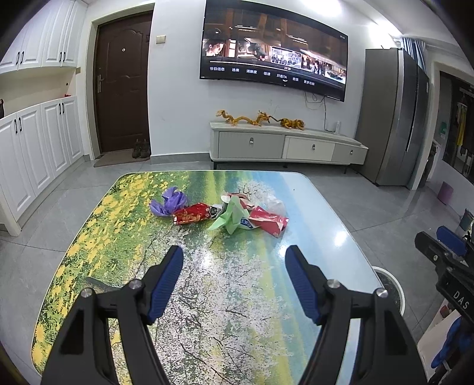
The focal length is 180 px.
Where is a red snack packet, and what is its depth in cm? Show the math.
Pixel: (274, 224)
Opposite edges: (252, 210), (284, 229)
Size in pixels = sqrt((284 - 252)**2 + (229 - 210)**2) = 37 px
Real size ~ 6.8 cm
Distance = focal length * real size / size in pixels = 180 * 6.8 / 37 = 33.1 cm
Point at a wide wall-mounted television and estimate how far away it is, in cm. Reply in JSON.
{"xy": [288, 59], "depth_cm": 126.9}
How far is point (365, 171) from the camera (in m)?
1.819
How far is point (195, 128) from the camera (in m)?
1.601
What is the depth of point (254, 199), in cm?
41.9
